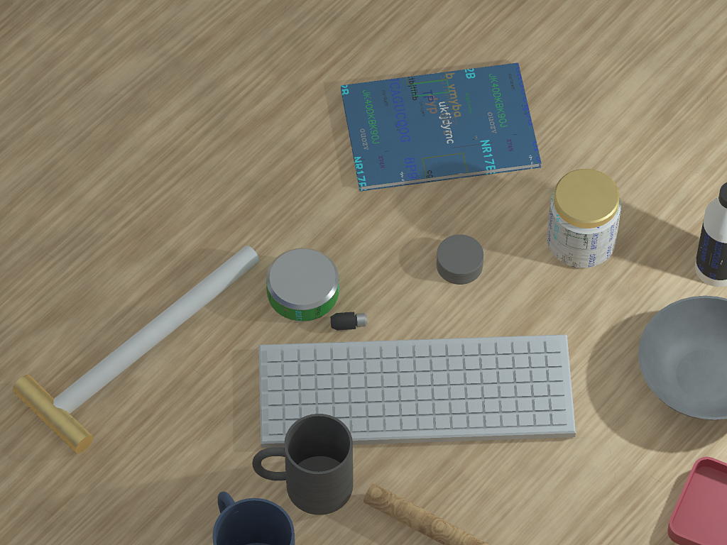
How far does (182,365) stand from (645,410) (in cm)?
53.7

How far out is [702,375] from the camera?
3.180 metres

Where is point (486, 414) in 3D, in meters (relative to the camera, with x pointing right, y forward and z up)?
(0.140, 3.143, -0.162)

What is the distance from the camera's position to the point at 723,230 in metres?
3.150

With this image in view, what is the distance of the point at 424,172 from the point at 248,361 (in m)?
0.330

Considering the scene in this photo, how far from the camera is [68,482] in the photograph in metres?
3.113

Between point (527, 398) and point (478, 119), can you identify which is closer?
point (527, 398)

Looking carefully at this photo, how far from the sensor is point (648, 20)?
3454mm

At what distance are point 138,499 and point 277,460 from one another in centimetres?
16.4

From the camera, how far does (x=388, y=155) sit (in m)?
3.335

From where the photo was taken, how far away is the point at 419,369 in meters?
3.170

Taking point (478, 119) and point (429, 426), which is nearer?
point (429, 426)

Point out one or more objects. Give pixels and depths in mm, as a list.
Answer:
- can (302, 284): 3209 mm
- keyboard (421, 389): 3157 mm

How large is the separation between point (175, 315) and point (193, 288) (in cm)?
4.3

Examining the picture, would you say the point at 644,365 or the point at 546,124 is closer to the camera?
the point at 644,365

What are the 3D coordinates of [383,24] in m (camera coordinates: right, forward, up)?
(0.025, 3.451, 0.311)

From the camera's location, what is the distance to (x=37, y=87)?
340.1cm

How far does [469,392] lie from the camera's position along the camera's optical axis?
124.17 inches
